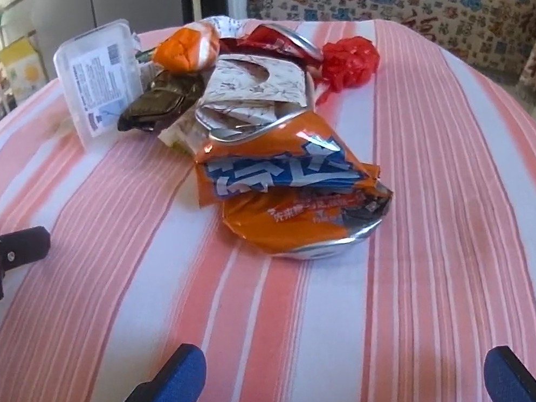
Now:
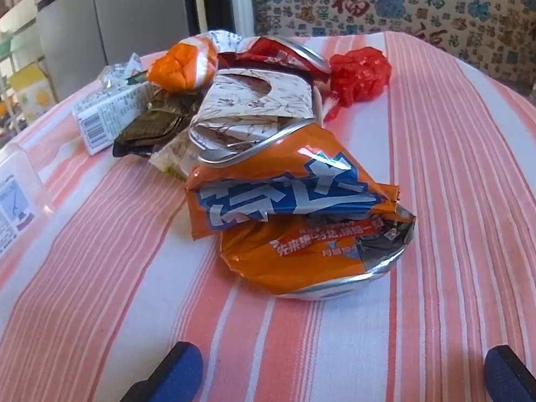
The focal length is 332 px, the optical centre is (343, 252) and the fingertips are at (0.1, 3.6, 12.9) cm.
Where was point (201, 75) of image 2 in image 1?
[203, 59]
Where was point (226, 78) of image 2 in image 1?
[227, 63]
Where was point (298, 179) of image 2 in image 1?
[294, 157]
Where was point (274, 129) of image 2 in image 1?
[271, 112]
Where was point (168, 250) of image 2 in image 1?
[174, 217]
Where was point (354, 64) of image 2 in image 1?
[344, 53]
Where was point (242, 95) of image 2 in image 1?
[242, 79]
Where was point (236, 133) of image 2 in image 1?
[238, 114]
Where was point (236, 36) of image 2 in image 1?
[236, 22]
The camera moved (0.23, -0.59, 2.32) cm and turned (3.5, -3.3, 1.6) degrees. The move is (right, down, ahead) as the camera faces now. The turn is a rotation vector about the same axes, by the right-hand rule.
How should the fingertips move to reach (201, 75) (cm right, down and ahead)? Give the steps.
Same point in image 1: (203, 59)
Lens distortion: too large to triangulate
Depth by eye ≈ 19.1 cm
Right of the camera ≈ -9.8 cm
Down from the camera ≈ -12.2 cm
Offset = (right, down, depth) − fingertips = (-9.8, -12.2, 19.1) − (0.1, 3.6, 12.9) = (-9.9, -15.8, 6.2) cm
Between the fingers? no
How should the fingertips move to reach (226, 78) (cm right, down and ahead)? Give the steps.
Same point in image 1: (227, 63)
Lens distortion: too large to triangulate
Depth by eye ≈ 18.3 cm
Right of the camera ≈ -7.5 cm
Down from the camera ≈ -11.2 cm
Offset = (right, down, depth) − fingertips = (-7.5, -11.2, 18.3) − (0.1, 3.6, 12.9) = (-7.6, -14.8, 5.4) cm
Between the fingers? no
